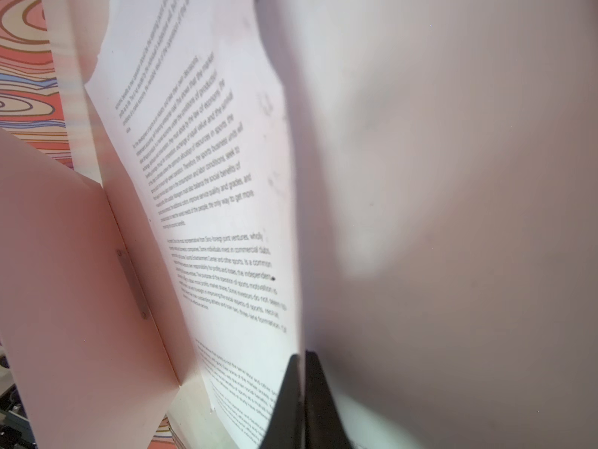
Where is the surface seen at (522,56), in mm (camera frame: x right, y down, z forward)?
(36, -25, 40)

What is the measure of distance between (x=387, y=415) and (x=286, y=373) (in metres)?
0.033

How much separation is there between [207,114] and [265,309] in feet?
0.267

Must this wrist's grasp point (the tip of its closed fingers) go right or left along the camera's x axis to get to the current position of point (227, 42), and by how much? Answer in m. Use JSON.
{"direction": "left", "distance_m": 0.021}

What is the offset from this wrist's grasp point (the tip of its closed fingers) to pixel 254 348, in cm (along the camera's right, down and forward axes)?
(-2.4, 1.3, 4.3)

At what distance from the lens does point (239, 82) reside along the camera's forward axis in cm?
7.9

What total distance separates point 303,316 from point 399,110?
2.95 inches

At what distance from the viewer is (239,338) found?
0.149 m

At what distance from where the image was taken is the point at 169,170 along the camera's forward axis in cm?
14.5

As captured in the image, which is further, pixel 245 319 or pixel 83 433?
pixel 83 433

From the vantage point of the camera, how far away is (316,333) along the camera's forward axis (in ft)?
0.313

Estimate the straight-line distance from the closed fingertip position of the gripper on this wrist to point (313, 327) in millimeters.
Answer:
15

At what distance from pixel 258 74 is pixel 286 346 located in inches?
3.96

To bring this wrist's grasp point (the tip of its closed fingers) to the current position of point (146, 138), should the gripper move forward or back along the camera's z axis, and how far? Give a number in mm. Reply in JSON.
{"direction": "forward", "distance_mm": 63}

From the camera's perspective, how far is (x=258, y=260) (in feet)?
0.350

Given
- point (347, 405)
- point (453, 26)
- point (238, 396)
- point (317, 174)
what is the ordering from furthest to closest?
point (238, 396)
point (347, 405)
point (317, 174)
point (453, 26)

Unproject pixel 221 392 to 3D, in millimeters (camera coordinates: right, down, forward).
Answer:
(-66, 134, 214)

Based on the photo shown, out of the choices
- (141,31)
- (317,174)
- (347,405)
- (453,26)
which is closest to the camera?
(453,26)

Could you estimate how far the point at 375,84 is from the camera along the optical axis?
53 mm

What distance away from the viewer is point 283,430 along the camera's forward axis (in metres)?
0.061

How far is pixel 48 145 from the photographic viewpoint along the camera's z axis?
62.4 centimetres

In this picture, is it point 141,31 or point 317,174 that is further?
point 141,31

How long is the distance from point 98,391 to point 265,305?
222mm

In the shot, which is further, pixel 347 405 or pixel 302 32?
pixel 347 405

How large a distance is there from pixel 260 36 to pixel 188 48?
42 mm

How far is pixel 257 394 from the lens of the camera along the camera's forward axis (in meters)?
0.152

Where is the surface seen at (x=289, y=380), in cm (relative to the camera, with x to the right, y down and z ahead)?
(-0.3, 4.5, 7.8)
